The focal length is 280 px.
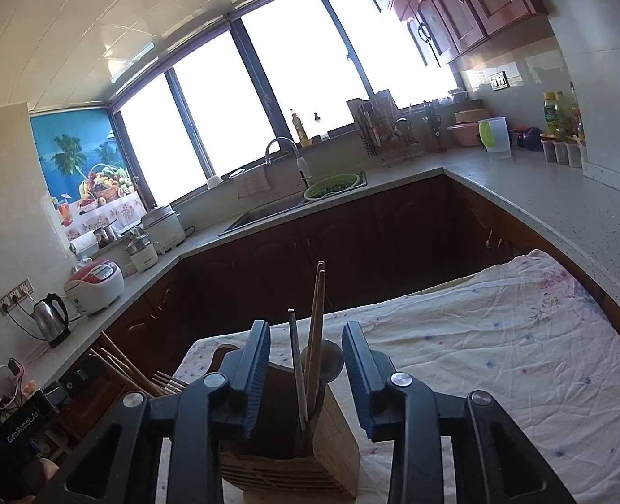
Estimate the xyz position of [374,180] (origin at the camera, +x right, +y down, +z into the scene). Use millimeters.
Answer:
(299, -330, 1233)

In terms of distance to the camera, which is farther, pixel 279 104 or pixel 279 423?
pixel 279 104

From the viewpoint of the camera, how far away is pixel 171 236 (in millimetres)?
1733

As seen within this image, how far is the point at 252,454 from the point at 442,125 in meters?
1.662

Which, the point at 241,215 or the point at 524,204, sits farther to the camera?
the point at 241,215

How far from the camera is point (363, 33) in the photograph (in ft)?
4.686

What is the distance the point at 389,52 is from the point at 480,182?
1.361 metres

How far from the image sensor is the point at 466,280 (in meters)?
0.435

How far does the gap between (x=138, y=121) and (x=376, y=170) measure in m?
2.051

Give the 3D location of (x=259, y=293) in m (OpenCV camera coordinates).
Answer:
(-0.272, 0.223, 1.473)

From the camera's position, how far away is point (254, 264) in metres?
1.400

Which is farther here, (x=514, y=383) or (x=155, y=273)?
(x=155, y=273)

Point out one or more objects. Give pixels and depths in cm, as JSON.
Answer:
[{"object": "holder", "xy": [296, 447], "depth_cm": 17.6}, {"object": "spoon", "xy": [327, 361], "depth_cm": 20.9}]

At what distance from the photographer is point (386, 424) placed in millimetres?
65

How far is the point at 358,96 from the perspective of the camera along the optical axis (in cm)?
162.3

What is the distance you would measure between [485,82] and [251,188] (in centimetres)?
168.0

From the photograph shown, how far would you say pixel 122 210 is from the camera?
184.8 cm

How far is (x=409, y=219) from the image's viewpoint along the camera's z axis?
1179mm
